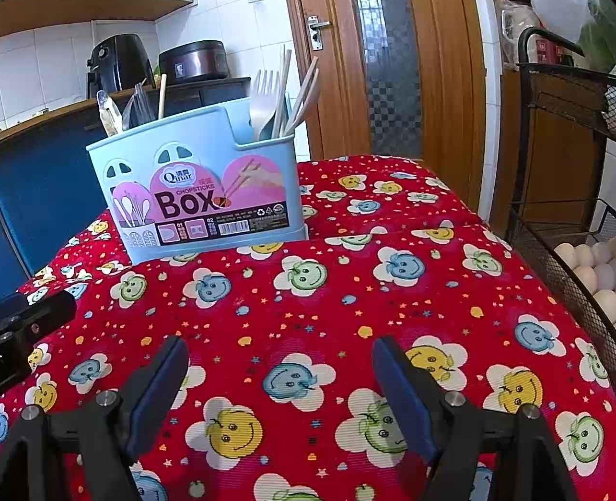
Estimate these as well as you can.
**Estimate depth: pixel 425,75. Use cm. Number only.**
106.8

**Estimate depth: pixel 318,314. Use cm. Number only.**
18.5

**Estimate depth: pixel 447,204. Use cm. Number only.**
31.4

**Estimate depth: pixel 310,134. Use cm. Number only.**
136.4

